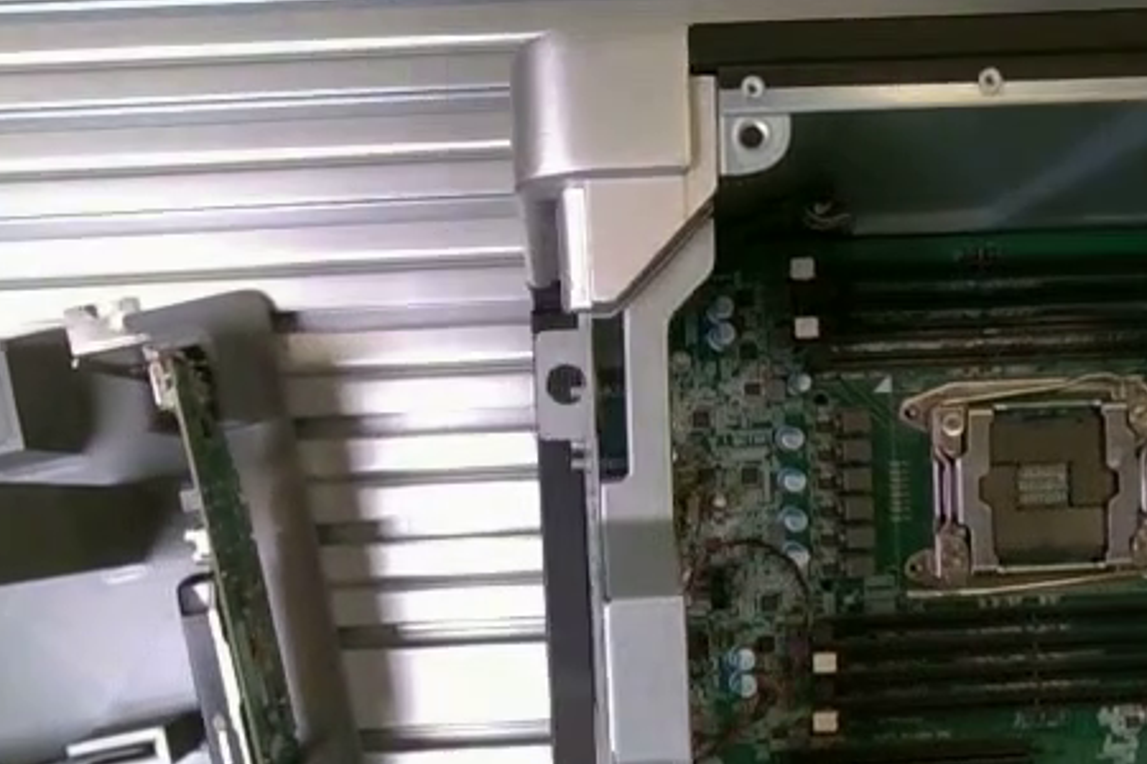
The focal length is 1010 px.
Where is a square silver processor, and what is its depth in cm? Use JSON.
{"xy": [1043, 462], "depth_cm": 35.9}
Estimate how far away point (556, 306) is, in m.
0.35
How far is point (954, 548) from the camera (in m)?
0.36
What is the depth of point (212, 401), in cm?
32.3
